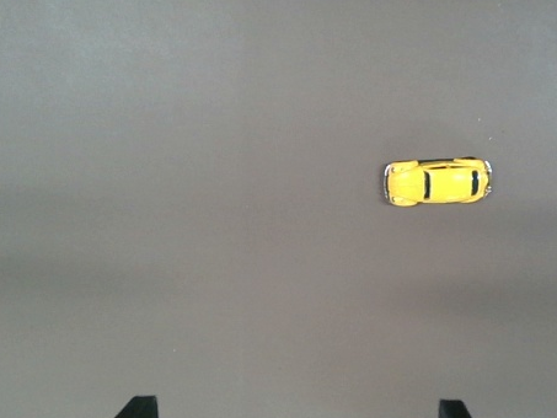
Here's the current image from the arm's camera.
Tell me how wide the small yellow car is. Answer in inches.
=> 1.8 inches
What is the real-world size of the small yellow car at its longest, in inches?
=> 4.3 inches
